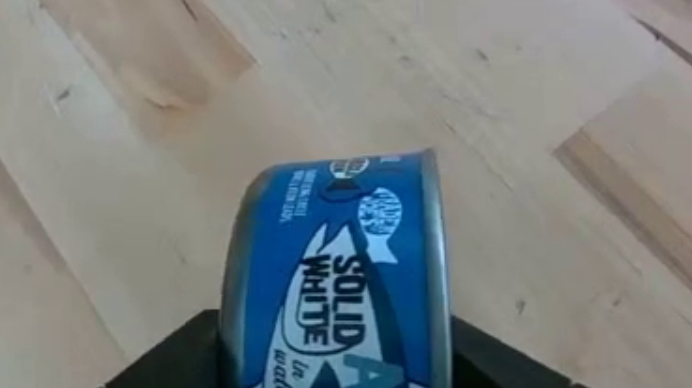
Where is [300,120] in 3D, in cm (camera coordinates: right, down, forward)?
(-1.4, -2.2, 18.7)

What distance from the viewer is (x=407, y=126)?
0.599 ft

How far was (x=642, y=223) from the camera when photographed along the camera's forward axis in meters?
0.168

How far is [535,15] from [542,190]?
52mm

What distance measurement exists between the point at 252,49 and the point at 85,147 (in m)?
0.063

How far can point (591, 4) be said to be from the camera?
0.187m

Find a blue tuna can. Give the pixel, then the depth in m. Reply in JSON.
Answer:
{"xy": [330, 372], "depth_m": 0.084}

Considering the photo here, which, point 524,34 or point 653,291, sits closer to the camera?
point 653,291

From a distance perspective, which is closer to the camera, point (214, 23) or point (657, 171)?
point (657, 171)

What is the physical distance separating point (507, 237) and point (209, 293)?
85 mm

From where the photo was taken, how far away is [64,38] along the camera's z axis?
0.205m

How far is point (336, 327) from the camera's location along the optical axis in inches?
3.39

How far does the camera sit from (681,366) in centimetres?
15.7

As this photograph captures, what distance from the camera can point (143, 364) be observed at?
7.8 centimetres

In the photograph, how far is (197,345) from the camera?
0.281ft

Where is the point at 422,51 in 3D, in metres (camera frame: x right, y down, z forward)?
(0.022, -0.042, 0.188)

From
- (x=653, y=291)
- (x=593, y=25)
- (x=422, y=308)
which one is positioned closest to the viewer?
(x=422, y=308)

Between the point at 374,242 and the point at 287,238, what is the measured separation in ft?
0.044
